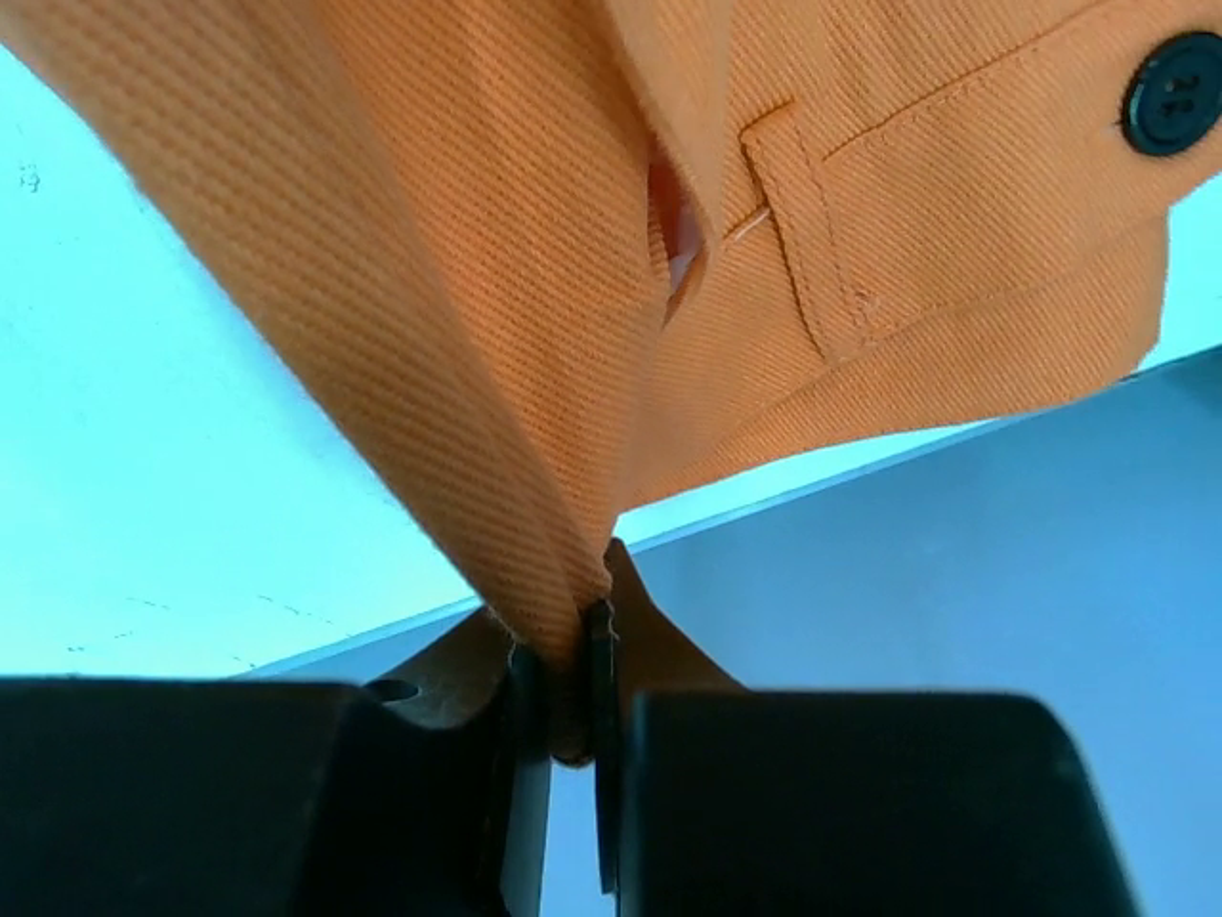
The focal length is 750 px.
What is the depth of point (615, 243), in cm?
11.6
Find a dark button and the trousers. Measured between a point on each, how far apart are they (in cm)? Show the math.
Dark button: at (1169, 92), depth ≈ 13.0 cm
Trousers: at (478, 287), depth ≈ 11.1 cm
Gap in the image plane ≈ 12.4 cm
Depth gap = 13.0 − 11.1 = 1.9 cm
Distance = √(gap in the image plane² + depth gap²) = √(12.4² + 1.9²) = 12.5 cm
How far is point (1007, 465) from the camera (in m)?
0.243
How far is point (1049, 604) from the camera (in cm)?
21.6
